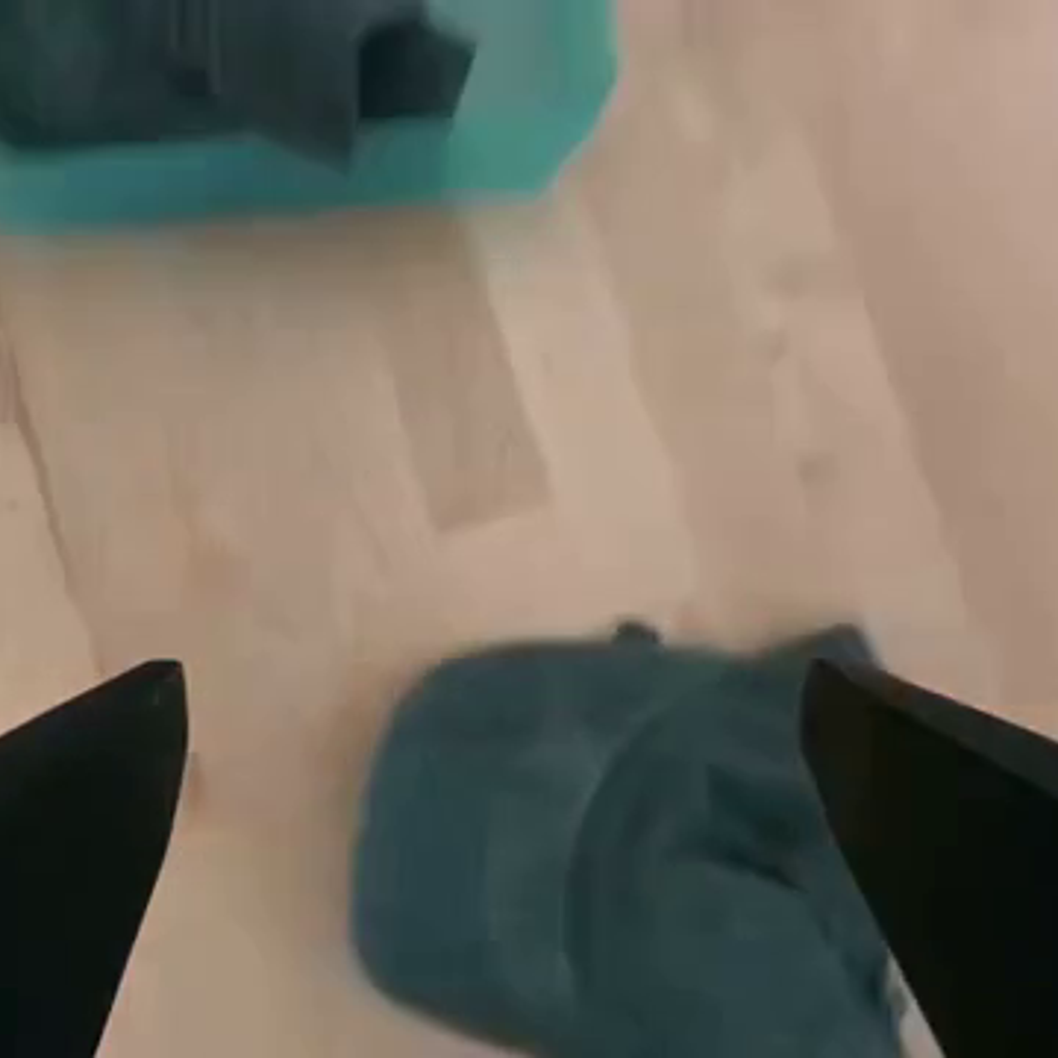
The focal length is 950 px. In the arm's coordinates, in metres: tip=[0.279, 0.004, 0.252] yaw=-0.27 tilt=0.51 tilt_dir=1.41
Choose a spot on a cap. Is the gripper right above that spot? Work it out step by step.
Cap: at (615, 856)
Spot straight below the gripper: (466, 680)
Gap right in the image: about 0.049 m
Gap up in the image: about -0.058 m
Image right, in the arm's axes = (cos(yaw), sin(yaw)) = (cos(-0.27), sin(-0.27)) = (0.964, -0.267)
Image up, in the arm's axes = (-sin(yaw), cos(yaw)) = (0.267, 0.964)
Move = gap right * image right + gap up * image up = 0.049 * (0.964, -0.267) + (-0.058) * (0.267, 0.964) = (0.032, -0.069) m
Goal = tip + move = (0.279, 0.004) + (0.032, -0.069) = (0.311, -0.065) m
Length of the move = sqrt(0.032^2 + (-0.069)^2) = 0.076 m
Lined up (within 0.02 m)? 0.076 >= 0.02, so no
